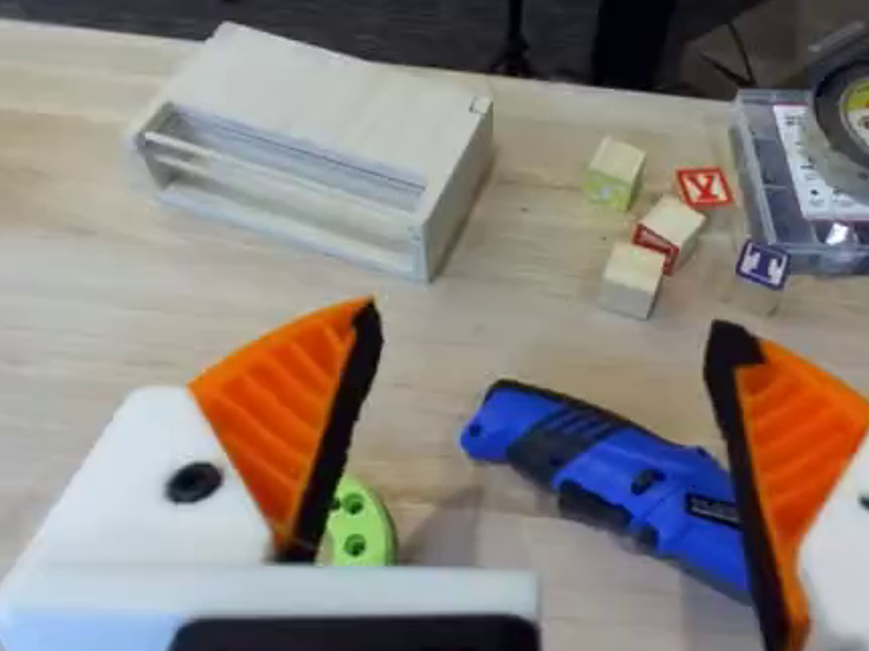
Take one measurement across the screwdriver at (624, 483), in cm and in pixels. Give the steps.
Physical size ≈ 5.2 cm
Edge pixels: (603, 528), (650, 432)
Size in pixels = √((650 - 603)² + (528 - 432)²) = 107 px
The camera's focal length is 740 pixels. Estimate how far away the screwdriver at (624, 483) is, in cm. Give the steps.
Depth = focal length × physical size / size in pixels = 740 × 5.2 / 107 = 36.0 cm
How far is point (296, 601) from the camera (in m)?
0.11
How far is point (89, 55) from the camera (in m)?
0.52
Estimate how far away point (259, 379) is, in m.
0.17
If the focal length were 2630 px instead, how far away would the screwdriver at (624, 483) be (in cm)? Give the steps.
Depth = focal length × physical size / size in pixels = 2630 × 5.2 / 107 = 127.8 cm
